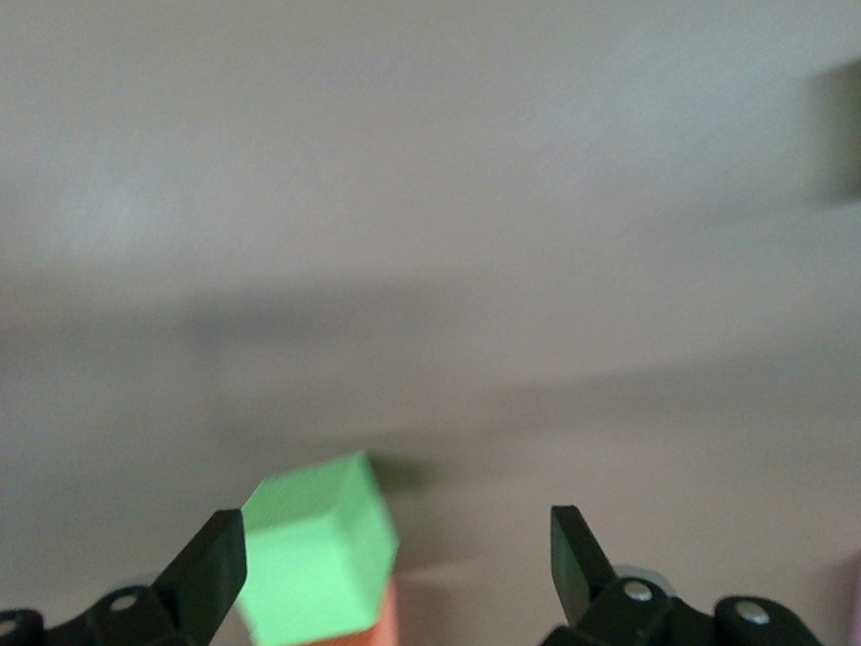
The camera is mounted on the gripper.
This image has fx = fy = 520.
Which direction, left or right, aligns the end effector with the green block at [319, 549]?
left
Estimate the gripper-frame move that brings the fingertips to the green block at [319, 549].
3.7 cm to the left / 4.0 cm down / 4.9 cm forward
